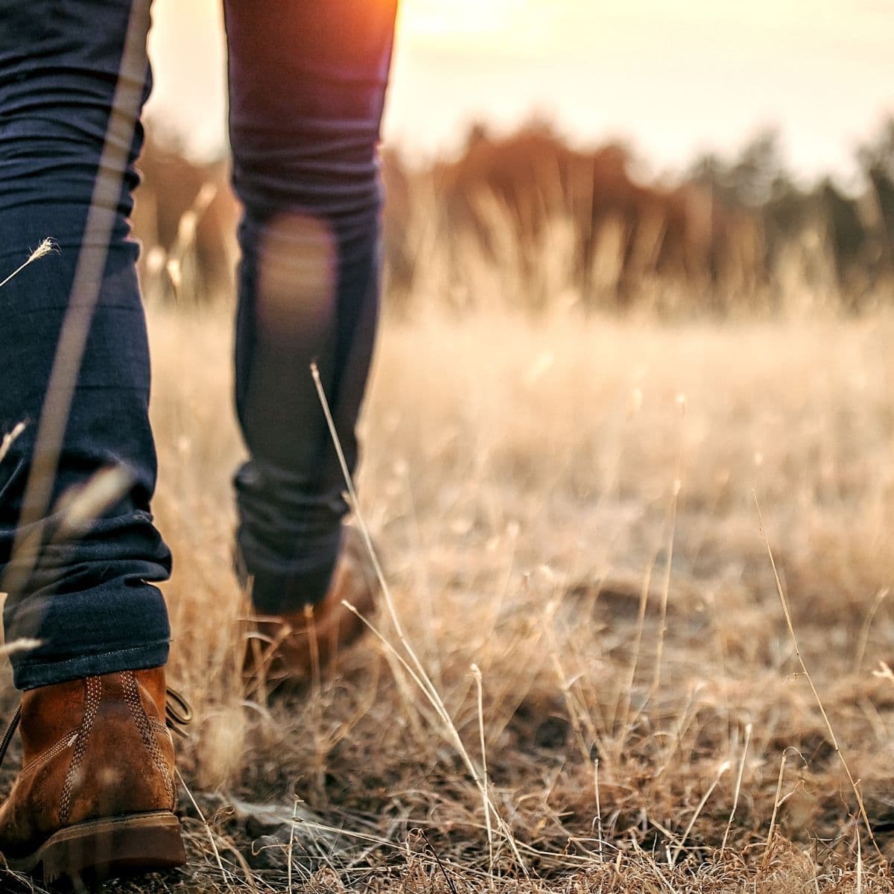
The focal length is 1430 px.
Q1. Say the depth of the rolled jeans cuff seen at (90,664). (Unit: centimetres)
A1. 117 centimetres.

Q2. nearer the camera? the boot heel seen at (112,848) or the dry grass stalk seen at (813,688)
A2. The boot heel.

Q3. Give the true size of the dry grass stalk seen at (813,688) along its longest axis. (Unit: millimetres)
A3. 338 millimetres.

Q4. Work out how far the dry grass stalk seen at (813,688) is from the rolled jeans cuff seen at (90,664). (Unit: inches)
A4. 25 inches.

